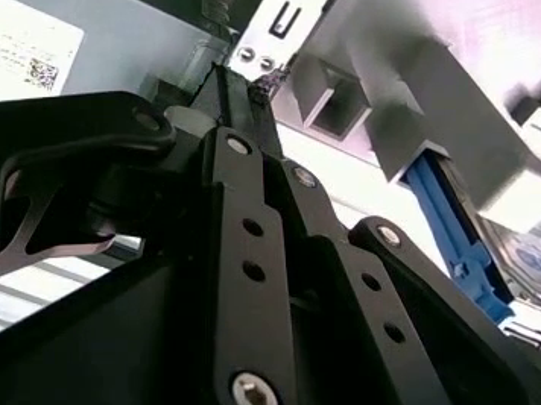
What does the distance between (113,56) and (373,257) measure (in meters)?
0.13

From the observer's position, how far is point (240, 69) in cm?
18.7

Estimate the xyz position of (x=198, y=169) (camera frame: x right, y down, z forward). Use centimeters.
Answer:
(-1.4, -0.7, 11.6)

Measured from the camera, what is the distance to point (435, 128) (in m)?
0.33

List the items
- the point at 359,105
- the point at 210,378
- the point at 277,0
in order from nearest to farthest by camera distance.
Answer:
1. the point at 210,378
2. the point at 277,0
3. the point at 359,105

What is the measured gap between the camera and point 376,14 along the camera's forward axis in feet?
1.17

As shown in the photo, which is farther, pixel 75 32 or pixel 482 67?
pixel 482 67

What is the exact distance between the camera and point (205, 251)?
8.7cm

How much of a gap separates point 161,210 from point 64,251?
0.02 metres

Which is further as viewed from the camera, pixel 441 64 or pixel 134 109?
pixel 441 64

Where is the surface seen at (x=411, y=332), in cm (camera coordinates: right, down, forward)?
(2.0, 1.8, 9.1)

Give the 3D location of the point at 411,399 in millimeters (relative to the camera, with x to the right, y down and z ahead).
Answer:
(16, 23, 76)

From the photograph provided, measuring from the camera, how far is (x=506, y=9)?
362 mm

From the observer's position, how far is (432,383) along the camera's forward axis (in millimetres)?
82

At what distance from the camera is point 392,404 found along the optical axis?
7.5cm

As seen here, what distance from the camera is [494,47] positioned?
1.234 feet

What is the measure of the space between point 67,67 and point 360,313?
14.8cm

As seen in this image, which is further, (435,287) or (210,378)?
(435,287)

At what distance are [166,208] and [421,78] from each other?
0.931 feet

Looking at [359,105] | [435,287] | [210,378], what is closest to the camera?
[210,378]

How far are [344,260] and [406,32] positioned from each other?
296 millimetres

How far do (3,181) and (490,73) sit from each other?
36.0 cm

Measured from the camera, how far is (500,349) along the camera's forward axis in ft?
0.34
